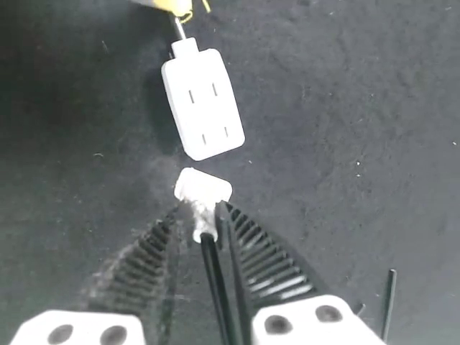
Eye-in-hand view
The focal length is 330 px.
[request] For a 7 centimeters opening, is the white outlet block at [202, 108] narrow enough? Write 1 for yes and 0 for no.
[reply] 1
[request] Determine the length of the white outlet block at [202, 108].
[reply] The length of the white outlet block at [202, 108] is about 6 centimeters.
